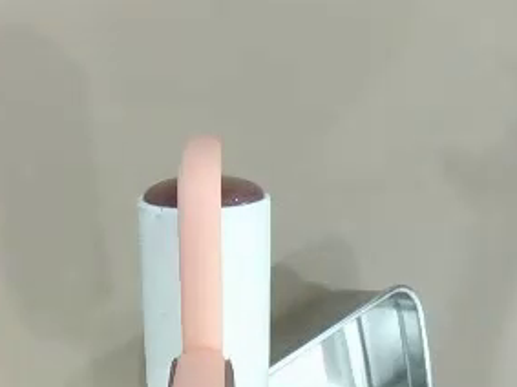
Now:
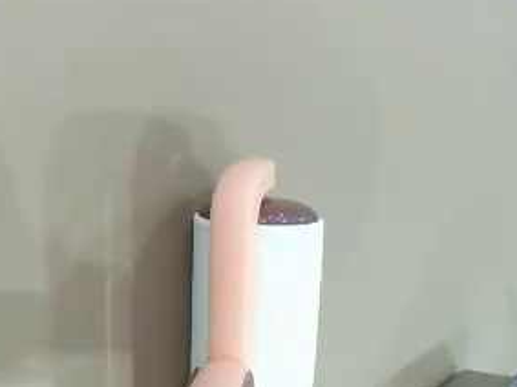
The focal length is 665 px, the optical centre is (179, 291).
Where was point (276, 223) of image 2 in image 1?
moved
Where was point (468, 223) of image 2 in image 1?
[271, 112]
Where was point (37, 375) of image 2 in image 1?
out of view
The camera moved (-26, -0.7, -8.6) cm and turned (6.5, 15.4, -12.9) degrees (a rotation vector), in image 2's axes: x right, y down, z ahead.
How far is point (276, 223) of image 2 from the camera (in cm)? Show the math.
Same point in image 1: it moved, so can't triangulate
Estimated depth ≈ 20.1 cm
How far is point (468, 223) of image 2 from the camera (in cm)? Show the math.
Same point in image 1: (271, 112)
Lens distortion: too large to triangulate
Estimated depth ≈ 48.7 cm
